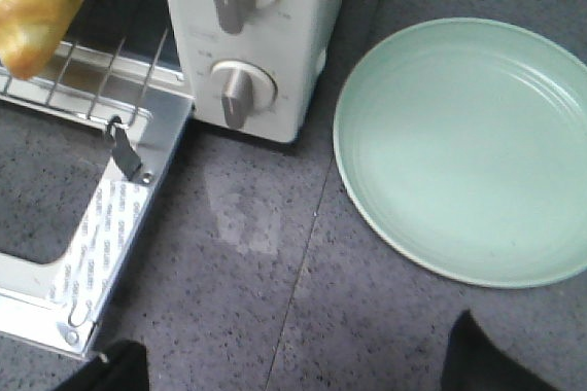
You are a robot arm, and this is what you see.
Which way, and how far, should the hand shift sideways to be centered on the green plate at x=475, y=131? About 130 millimetres right.
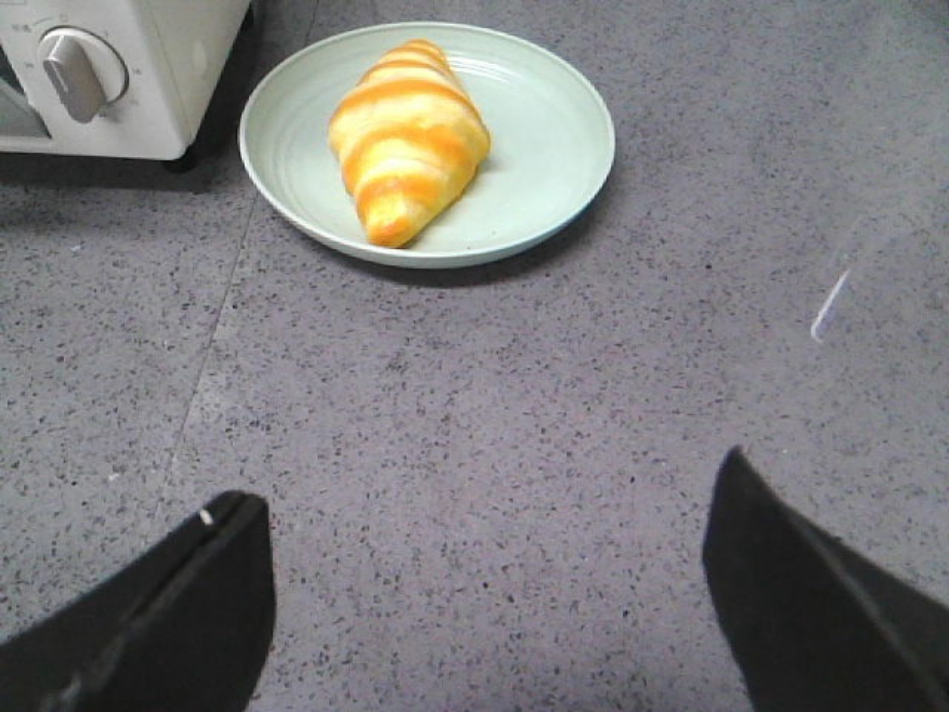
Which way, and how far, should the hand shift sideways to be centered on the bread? About 34 millimetres left.
